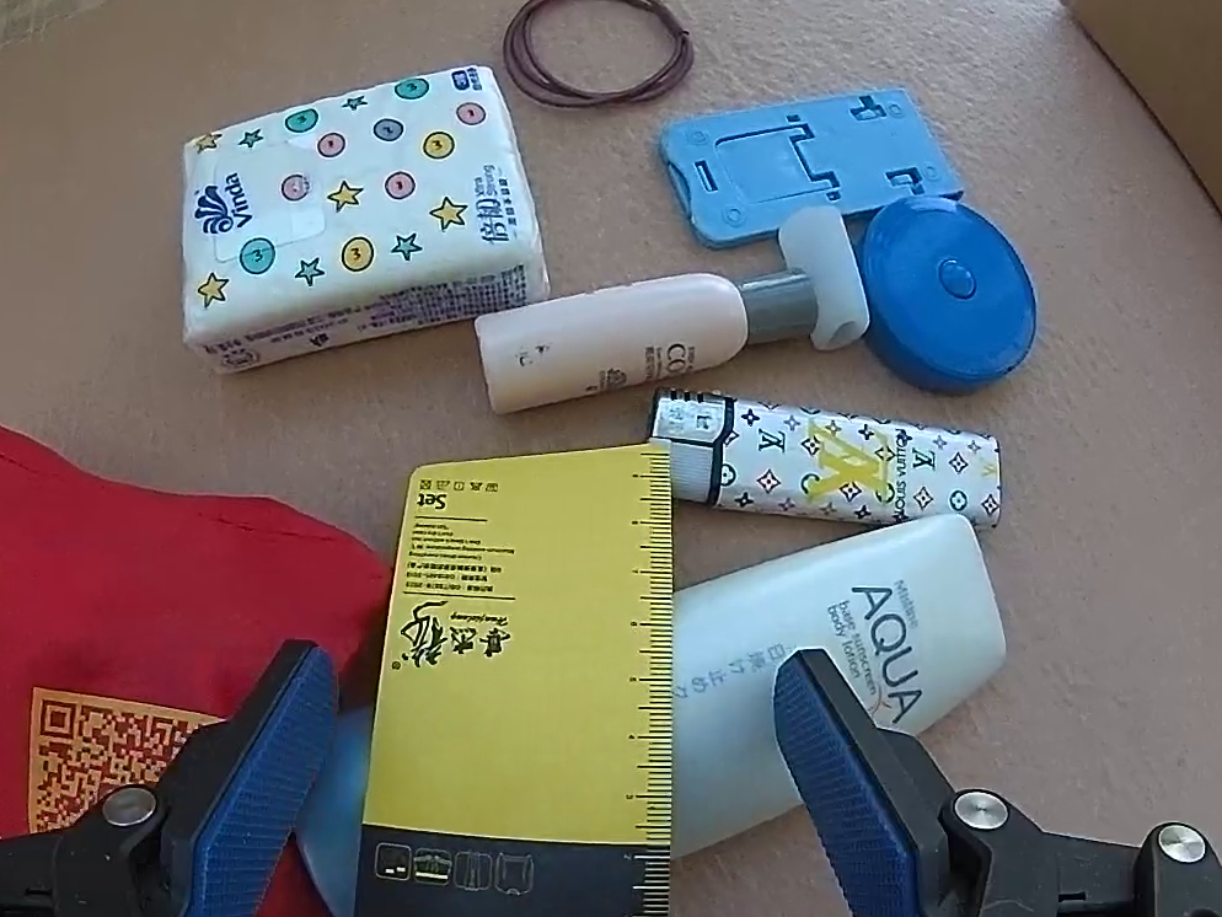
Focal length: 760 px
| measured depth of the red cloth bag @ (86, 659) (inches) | 4.1 |
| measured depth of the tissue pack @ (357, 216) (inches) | 5.6 |
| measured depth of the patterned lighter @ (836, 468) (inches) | 5.8 |
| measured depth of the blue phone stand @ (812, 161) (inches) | 6.8 |
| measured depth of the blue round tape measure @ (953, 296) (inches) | 6.2 |
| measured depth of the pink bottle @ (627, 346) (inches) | 5.8 |
